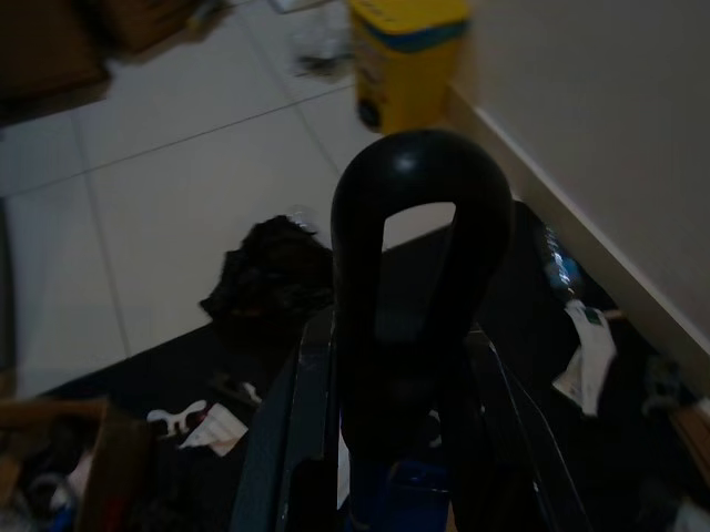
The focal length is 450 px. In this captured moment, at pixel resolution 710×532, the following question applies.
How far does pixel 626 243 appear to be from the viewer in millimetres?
747

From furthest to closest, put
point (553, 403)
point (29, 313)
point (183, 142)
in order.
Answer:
point (183, 142), point (29, 313), point (553, 403)

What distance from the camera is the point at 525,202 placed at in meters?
0.915

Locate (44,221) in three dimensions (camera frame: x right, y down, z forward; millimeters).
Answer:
(-649, -97, 907)

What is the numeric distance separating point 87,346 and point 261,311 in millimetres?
344

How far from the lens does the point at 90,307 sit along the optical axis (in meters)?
0.819

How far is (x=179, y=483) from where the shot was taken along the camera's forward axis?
640 millimetres

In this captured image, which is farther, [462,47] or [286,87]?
[286,87]

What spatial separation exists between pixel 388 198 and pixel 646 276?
32.43 inches

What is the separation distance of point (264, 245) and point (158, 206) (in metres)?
0.327

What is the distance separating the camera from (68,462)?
58.4 centimetres

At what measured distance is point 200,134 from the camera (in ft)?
3.372

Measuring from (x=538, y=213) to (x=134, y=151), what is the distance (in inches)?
35.30

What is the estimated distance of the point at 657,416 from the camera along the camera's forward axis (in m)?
0.678

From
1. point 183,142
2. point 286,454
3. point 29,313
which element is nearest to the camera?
point 286,454

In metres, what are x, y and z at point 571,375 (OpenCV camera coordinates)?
(0.339, 0.170, 0.692)

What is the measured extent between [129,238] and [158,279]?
12.2 centimetres

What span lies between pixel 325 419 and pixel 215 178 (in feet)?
3.166

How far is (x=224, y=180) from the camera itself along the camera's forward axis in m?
0.956

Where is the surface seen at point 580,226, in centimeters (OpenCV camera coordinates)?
(41.1, -7.5, 80.7)

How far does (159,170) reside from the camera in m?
0.972

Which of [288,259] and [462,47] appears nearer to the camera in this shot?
[288,259]
